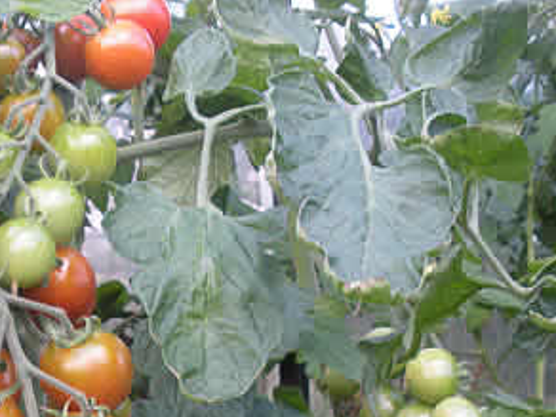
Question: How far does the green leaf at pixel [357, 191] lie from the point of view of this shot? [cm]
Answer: 36.9 centimeters.

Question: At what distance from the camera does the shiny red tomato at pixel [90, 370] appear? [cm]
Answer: 36.4 centimeters.

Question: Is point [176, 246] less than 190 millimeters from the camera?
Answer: No.

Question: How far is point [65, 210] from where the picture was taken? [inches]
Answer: 14.5 inches.

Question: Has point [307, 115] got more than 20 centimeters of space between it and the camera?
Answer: Yes.

